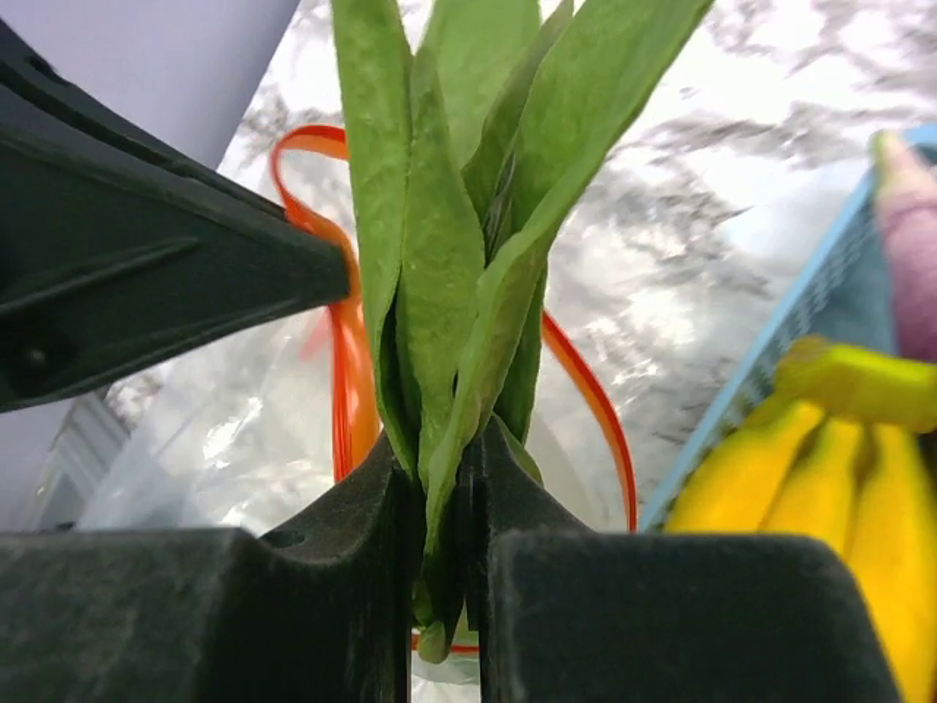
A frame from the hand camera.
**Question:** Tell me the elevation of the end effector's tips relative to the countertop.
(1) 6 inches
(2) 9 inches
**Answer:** (2) 9 inches

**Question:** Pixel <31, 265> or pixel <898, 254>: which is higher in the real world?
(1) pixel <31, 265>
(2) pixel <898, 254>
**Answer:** (1) pixel <31, 265>

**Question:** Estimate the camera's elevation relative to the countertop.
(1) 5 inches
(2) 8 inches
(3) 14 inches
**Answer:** (3) 14 inches

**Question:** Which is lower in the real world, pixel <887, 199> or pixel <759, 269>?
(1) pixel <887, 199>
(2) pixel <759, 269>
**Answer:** (2) pixel <759, 269>

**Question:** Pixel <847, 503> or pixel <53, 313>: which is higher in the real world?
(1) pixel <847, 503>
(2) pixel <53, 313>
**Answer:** (2) pixel <53, 313>

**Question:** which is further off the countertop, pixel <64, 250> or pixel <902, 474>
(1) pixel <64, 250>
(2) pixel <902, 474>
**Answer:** (1) pixel <64, 250>

